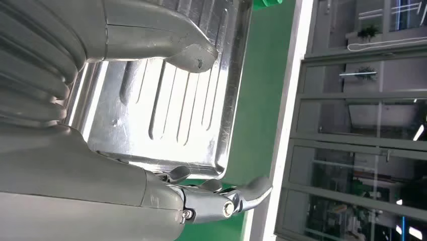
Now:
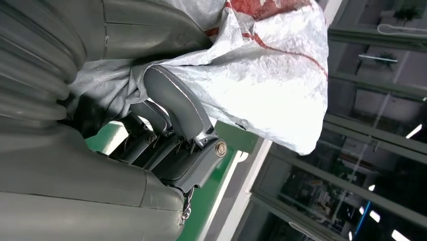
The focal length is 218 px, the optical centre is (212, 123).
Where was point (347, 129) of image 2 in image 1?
[353, 145]
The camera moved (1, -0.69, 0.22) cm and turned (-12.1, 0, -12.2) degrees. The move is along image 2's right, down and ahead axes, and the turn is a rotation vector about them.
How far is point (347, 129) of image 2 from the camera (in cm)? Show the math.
In image 1: (353, 145)
Lens distortion: small
With the camera's turn undone = (353, 145) rotated by (12.1, 0, 12.2) degrees = (348, 128)
Disparity in x = 348 - 347 = 1 px, too small to triangulate
Estimated depth ~ 266.6 cm
